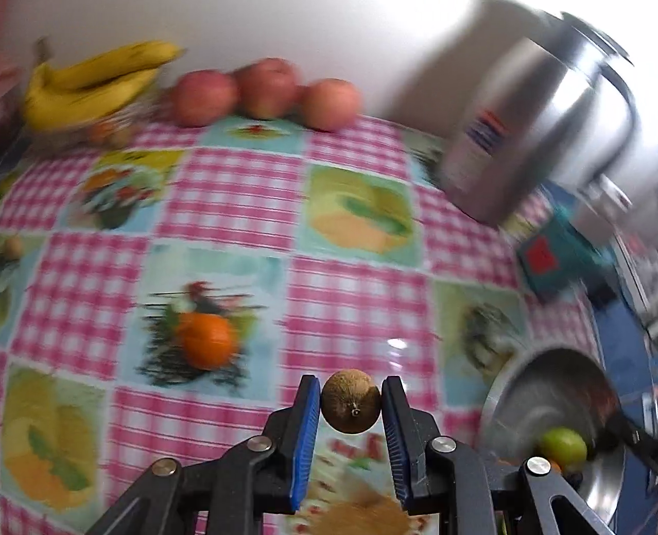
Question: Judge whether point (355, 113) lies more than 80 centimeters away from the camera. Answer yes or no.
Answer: no

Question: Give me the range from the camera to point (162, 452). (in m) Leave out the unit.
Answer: 0.162

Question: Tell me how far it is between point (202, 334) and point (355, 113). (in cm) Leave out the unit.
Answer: 29.6

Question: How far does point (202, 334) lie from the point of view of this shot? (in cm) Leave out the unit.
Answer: 18.1

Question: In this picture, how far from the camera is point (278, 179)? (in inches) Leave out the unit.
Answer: 11.8

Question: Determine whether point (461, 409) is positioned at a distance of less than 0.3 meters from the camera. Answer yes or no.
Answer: yes

